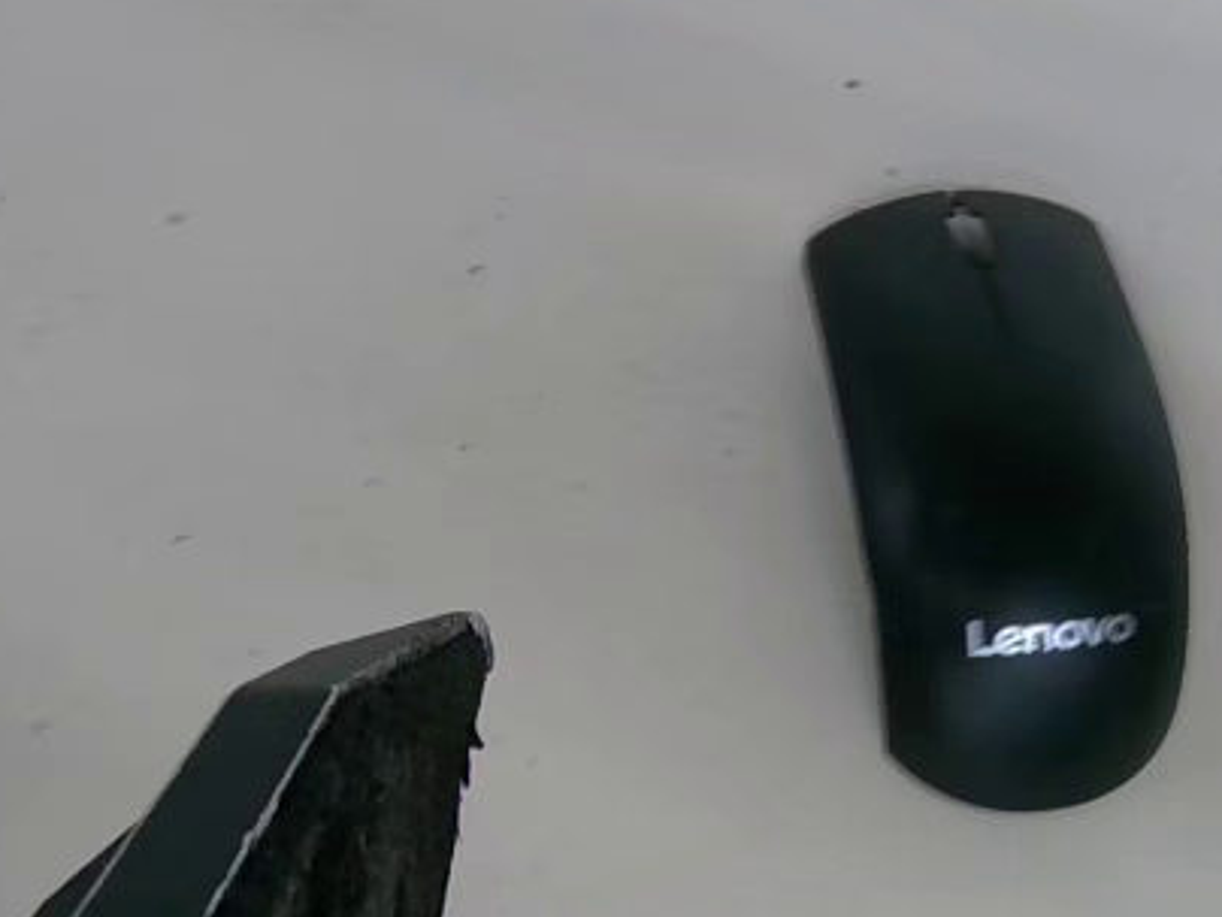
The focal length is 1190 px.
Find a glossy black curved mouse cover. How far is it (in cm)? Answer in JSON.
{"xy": [1011, 461], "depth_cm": 18.2}
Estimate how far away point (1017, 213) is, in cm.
20.6
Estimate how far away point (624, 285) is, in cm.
21.5
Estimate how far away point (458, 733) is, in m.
0.088
